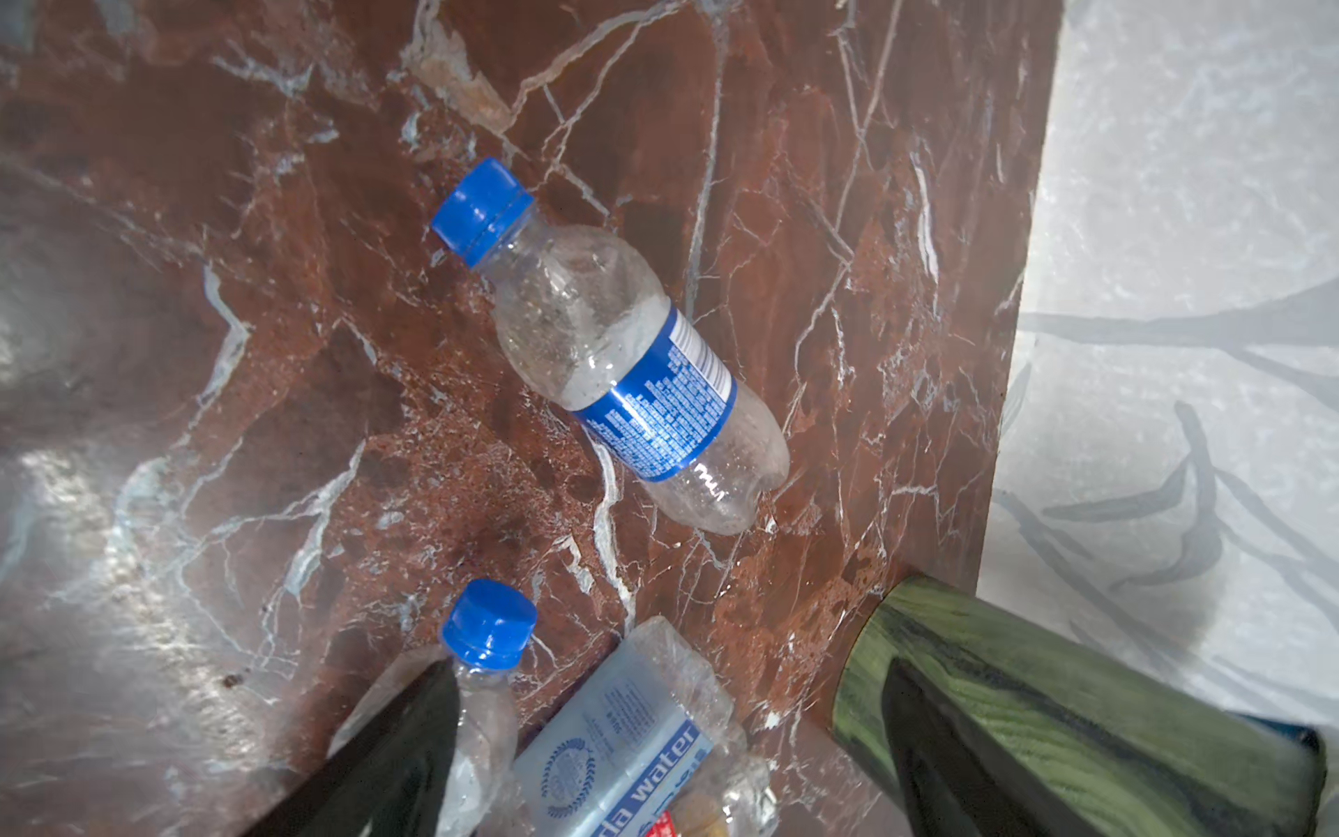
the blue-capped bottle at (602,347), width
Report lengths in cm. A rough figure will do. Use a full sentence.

Width-wise, the blue-capped bottle at (602,347) comes in at 5 centimetres.

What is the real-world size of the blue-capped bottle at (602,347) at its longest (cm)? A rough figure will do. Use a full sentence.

At full length, the blue-capped bottle at (602,347) measures close to 15 centimetres.

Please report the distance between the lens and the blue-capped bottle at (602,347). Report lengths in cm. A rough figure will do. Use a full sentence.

From where the picture was taken, the blue-capped bottle at (602,347) is about 15 centimetres away.

